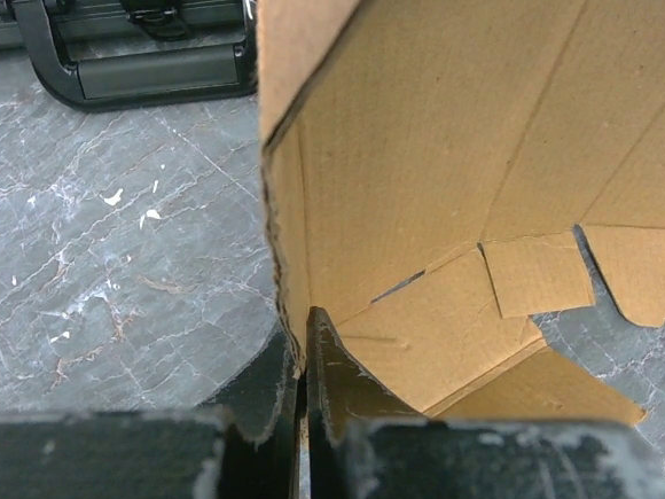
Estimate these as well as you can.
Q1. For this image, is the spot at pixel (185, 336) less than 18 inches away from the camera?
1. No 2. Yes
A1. 2.

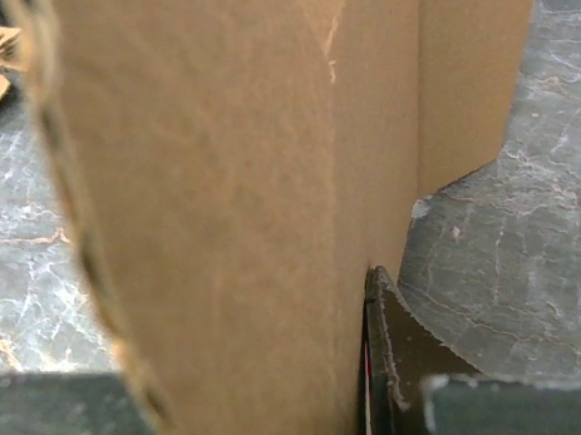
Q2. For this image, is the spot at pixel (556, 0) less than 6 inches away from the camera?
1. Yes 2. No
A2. 2.

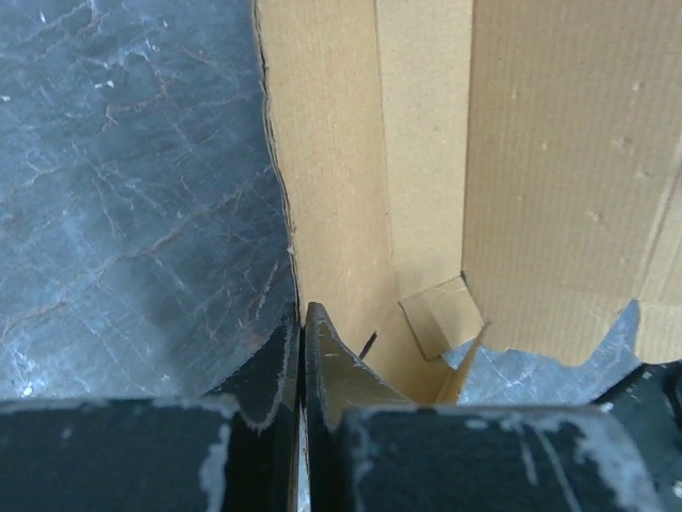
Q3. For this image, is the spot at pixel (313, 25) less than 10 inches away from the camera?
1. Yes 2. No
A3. 1.

